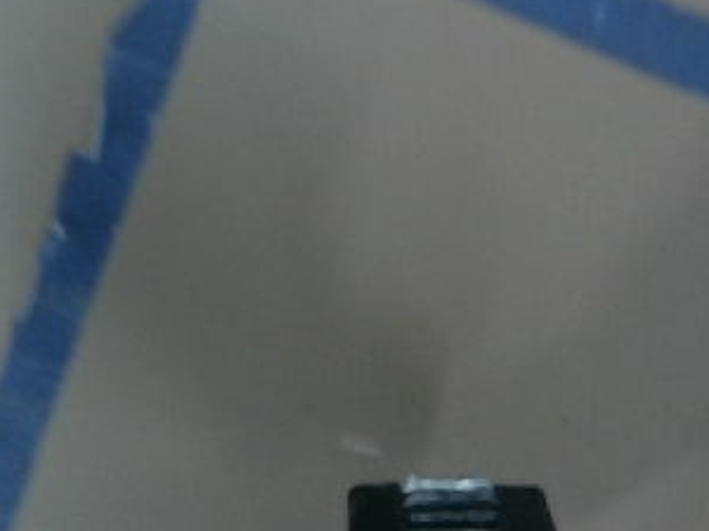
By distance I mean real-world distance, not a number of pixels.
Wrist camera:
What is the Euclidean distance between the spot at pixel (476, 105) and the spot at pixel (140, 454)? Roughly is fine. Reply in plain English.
As the crow flies, the spot at pixel (476, 105) to the spot at pixel (140, 454) is 8 centimetres.
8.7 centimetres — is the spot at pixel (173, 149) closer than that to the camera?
No.
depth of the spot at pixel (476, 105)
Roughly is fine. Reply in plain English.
The range from the camera to the spot at pixel (476, 105) is 15 centimetres.
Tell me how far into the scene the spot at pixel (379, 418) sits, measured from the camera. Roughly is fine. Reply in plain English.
Relative to the camera, the spot at pixel (379, 418) sits at a depth of 17 centimetres.
